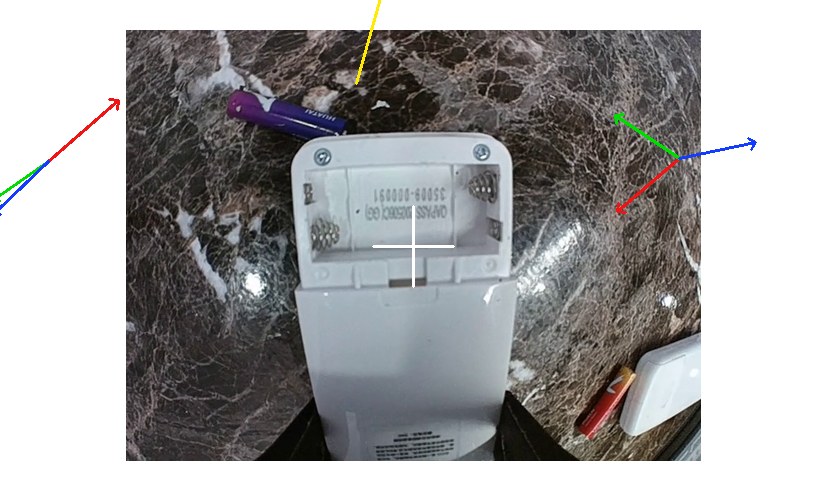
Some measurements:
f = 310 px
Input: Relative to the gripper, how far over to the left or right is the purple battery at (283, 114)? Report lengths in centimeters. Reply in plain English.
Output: To be in line with the purple battery at (283, 114), the fingertips should slide 4 cm to the left.
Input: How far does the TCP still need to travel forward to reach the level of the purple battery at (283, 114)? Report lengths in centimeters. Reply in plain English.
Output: The along-axis distance from the fingertips to the purple battery at (283, 114) works out to 4 cm.
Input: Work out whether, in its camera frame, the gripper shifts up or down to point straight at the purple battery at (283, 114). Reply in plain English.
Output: In the camera picture, the vertical way to aim at the purple battery at (283, 114) is up.
